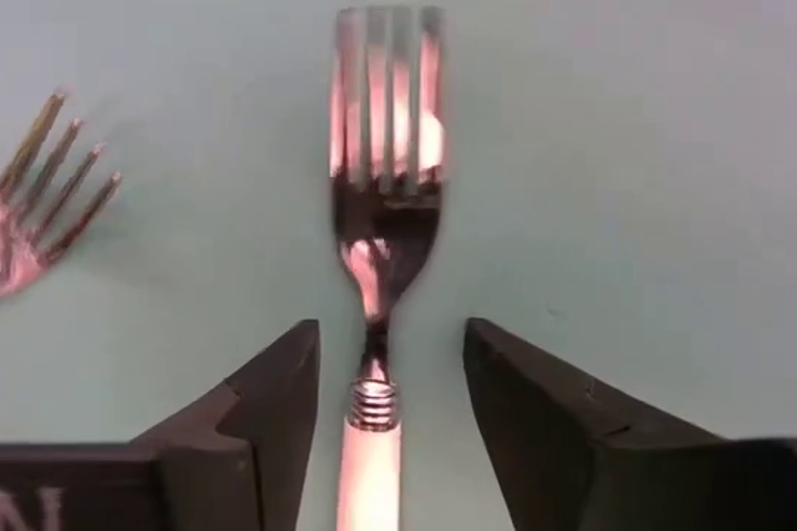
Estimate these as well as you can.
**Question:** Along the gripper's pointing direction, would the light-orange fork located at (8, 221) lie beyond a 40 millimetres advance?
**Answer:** No.

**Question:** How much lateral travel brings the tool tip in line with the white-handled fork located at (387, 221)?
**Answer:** 4 millimetres to the left.

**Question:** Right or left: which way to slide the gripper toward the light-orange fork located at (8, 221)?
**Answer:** Left.

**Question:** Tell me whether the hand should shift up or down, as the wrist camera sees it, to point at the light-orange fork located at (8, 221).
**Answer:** Up.

